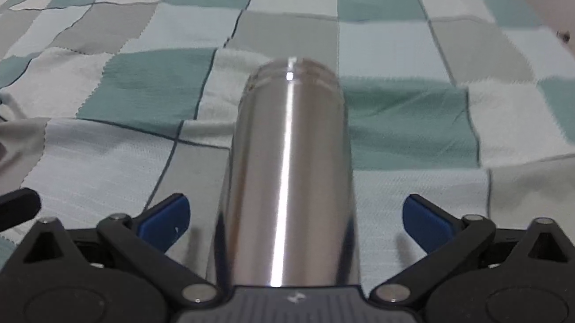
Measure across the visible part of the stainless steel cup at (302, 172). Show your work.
True span ≈ 4.7 cm
Edges: (226, 172), (351, 172)
Apparent span = 351 − 226 = 125 px
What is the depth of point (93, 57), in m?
0.256
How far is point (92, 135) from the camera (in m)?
0.189
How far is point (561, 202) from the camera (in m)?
0.160
